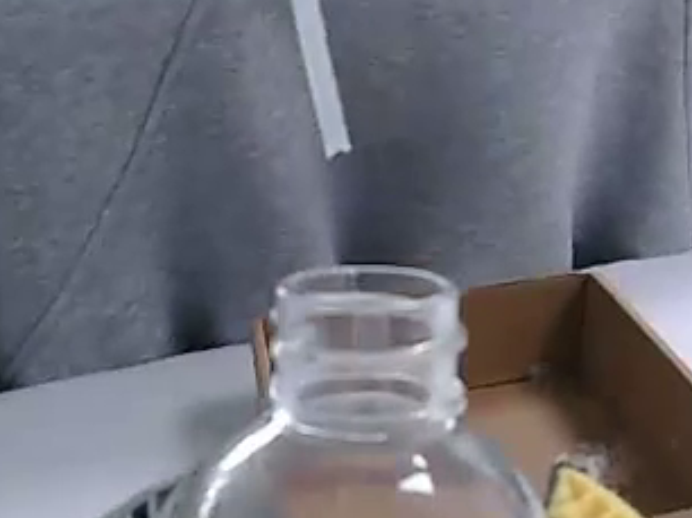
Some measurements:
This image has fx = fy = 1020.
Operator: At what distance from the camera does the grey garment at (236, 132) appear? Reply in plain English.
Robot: Roughly 46.7 cm from the viewpoint.
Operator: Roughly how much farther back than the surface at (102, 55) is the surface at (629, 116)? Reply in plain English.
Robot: The surface at (629, 116) sits 8.6 cm further back.
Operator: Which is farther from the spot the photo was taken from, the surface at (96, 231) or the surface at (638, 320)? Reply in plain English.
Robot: The surface at (96, 231) is further away.
